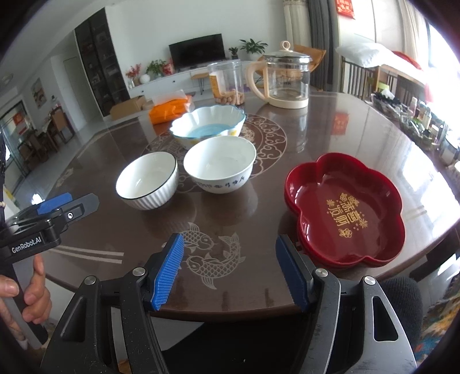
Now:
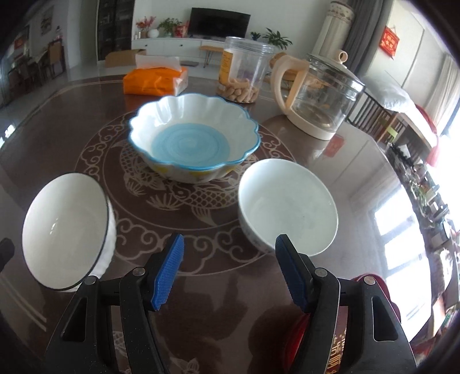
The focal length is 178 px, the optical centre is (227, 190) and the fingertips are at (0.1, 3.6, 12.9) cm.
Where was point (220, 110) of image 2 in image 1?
[219, 111]
